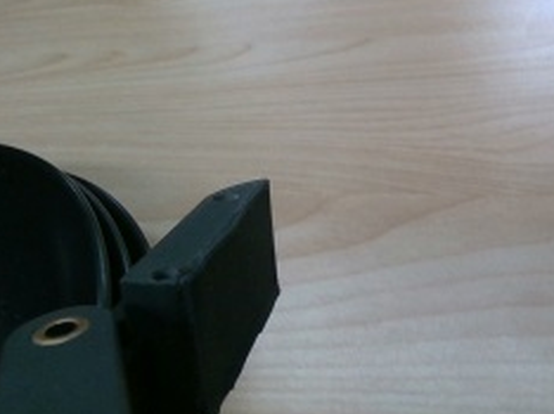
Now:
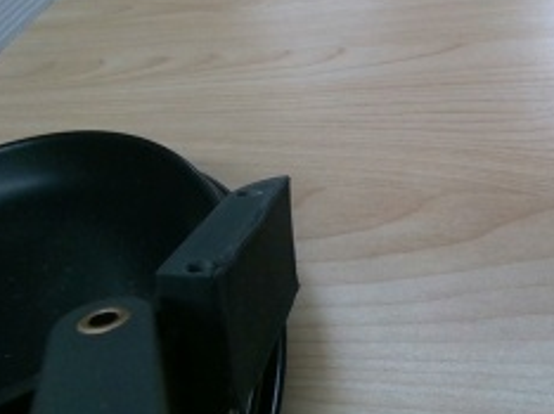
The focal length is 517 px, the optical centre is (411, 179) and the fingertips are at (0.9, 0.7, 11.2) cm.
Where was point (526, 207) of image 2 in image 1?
[422, 206]
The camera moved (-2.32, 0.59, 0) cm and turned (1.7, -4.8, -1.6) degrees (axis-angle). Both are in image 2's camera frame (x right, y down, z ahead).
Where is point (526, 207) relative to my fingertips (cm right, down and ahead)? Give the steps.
In image 1: (422, 206)
Lens distortion: small
With the camera's turn undone = (422, 206) rotated by (-1.7, 4.8, 1.6) degrees = (465, 223)
Shift in x = 465 − 526 = -61 px
Pixels from centre = 465 − 411 = 54 px
Depth = (focal length × move right − pixels from centre × move ahead) / shift = (517 × (-2.32) − 54 × 0) / (-61) = (-1199.44 − 0) / (-61) = -1199.44 / (-61) = 19.7 cm
Right of the camera = (x − centre x) × depth / focal length = (526 − 411) × 19.7 / 517 = 4.4 cm
Down from the camera = (y − centre y) × depth / focal length = (207 − 179) × 19.7 / 517 = 1.1 cm
Offset = (right, down, depth) − fingertips = (4.4, 1.1, 19.7) − (0.9, 0.7, 11.2) = (3.5, 0.4, 8.5) cm
Between the fingers? no
